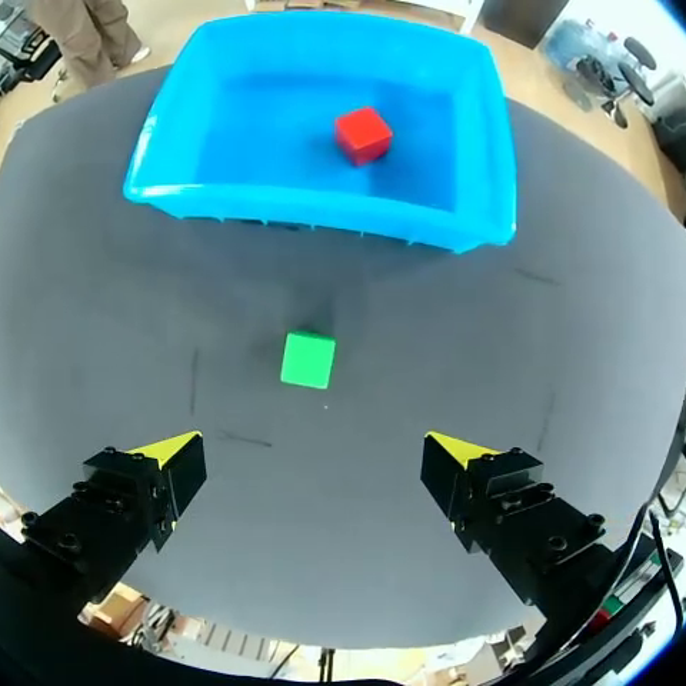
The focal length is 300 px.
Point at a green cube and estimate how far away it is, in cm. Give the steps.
Position in the image: (307, 359)
Edge pixels: (302, 386), (313, 334)
Size in pixels = sqrt((313 - 302)^2 + (386 - 334)^2) = 53 px
Actual size: about 3.3 cm
Depth = focal length * actual size / size in pixels = 300 * 3.3 / 53 = 18.7 cm
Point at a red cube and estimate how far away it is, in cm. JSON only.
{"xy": [365, 136], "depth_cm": 16.7}
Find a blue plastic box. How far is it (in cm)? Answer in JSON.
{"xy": [313, 116], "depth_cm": 19.6}
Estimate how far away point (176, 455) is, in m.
0.077
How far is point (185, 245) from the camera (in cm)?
21.1
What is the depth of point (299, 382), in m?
0.184
